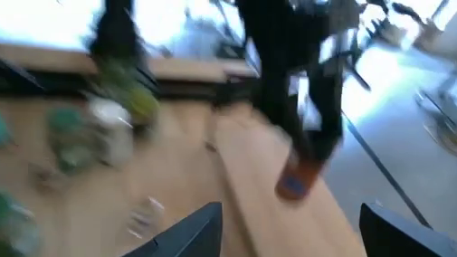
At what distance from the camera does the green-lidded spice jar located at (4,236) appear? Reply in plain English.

The green-lidded spice jar located at (4,236) sits 31.6 cm from the camera.

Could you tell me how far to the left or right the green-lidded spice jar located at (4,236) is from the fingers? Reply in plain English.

The left-right offset of the green-lidded spice jar located at (4,236) with respect to the end effector is 29.5 cm to the left.

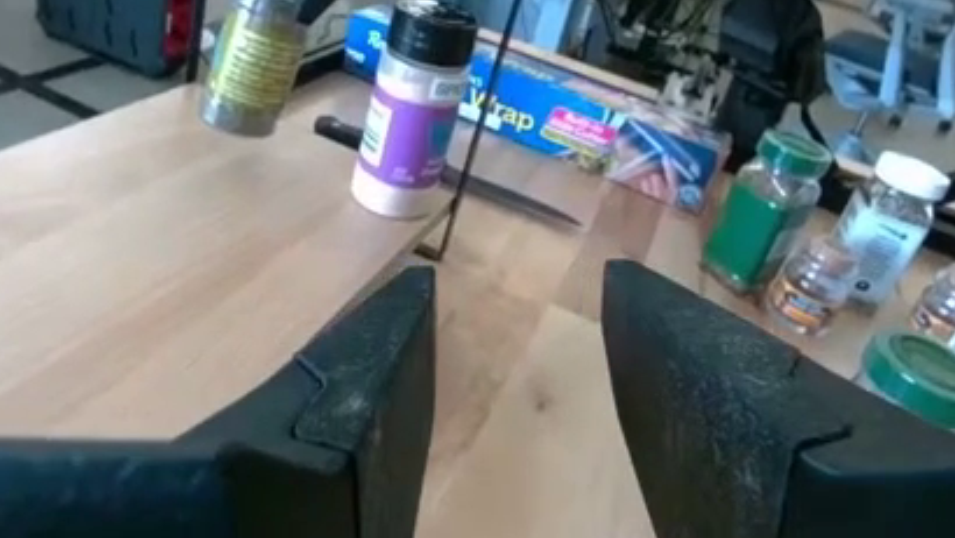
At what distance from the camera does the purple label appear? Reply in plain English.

The purple label sits 38.6 cm from the camera.

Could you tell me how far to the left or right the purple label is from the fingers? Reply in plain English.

The left-right offset of the purple label with respect to the end effector is 2.9 cm to the left.

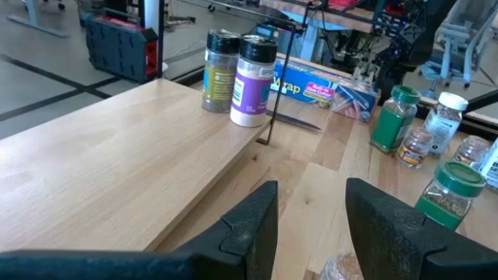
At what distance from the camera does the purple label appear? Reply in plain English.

The purple label sits 38.8 cm from the camera.

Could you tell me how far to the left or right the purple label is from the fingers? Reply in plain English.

The left-right offset of the purple label with respect to the end effector is 4.9 cm to the left.

